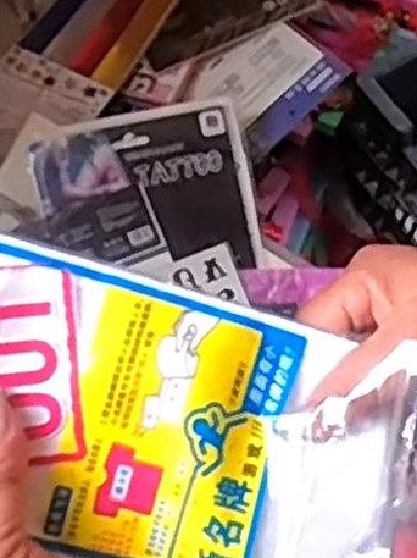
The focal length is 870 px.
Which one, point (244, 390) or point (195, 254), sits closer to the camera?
point (244, 390)

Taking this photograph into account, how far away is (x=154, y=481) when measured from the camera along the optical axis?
0.312m

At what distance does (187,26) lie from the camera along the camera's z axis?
80.1 cm

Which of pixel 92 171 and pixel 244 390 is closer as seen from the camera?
pixel 244 390

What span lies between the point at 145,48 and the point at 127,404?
546mm

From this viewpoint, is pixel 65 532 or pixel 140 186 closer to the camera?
pixel 65 532

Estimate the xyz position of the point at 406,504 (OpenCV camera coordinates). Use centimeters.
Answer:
(7.4, 8.4, 32.1)

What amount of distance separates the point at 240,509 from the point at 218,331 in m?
0.064

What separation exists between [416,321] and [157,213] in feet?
1.417

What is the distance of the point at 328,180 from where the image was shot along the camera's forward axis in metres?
0.826

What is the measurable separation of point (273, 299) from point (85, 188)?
0.585 feet

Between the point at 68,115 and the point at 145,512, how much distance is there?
0.488m

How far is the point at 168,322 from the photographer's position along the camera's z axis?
1.028 feet

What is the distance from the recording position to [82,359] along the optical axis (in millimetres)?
311

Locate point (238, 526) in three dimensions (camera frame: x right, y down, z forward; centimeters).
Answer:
(1.1, 8.8, 31.0)

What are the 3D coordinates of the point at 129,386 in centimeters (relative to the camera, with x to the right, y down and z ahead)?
(-2.8, 3.8, 31.0)

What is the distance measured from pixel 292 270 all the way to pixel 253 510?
0.425 m

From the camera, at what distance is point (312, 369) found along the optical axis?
323mm

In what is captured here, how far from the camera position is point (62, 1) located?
0.825m

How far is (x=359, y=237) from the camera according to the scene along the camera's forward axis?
2.744 ft

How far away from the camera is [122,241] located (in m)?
0.709
